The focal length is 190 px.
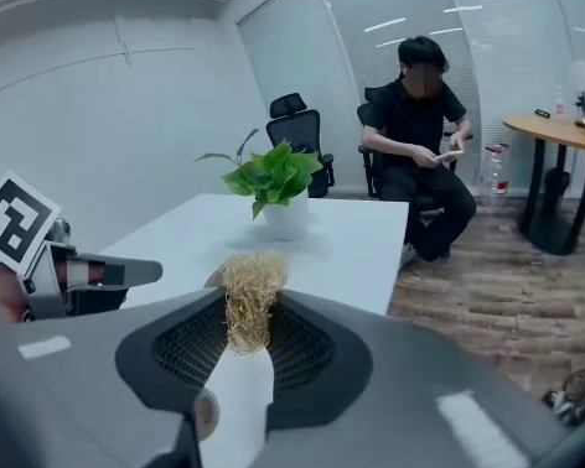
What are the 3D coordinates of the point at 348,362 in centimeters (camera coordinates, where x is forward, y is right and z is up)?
(5.5, 1.8, -4.0)

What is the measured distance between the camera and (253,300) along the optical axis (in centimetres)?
9.6

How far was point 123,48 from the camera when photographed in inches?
28.53

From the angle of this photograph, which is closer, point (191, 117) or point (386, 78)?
point (386, 78)

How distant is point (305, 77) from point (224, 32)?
53.70 inches

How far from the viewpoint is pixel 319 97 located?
1.626 m

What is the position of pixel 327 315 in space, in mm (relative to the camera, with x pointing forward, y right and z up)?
(78, 15, -34)

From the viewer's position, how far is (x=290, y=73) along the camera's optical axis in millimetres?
1586

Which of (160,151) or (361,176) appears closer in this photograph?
(160,151)

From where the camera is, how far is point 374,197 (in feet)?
4.125

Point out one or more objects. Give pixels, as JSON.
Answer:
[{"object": "seated person", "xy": [423, 152]}, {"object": "round wooden table", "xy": [581, 133]}]

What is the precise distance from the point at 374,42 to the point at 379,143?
1.183 m

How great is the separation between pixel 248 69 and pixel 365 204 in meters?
2.434

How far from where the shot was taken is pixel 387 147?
33.18 inches

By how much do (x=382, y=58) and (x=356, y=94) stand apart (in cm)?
40.2

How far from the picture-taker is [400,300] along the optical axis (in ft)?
3.276

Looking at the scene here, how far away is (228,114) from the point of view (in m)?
1.749

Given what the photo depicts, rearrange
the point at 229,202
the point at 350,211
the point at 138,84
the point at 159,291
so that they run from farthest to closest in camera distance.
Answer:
1. the point at 138,84
2. the point at 229,202
3. the point at 350,211
4. the point at 159,291
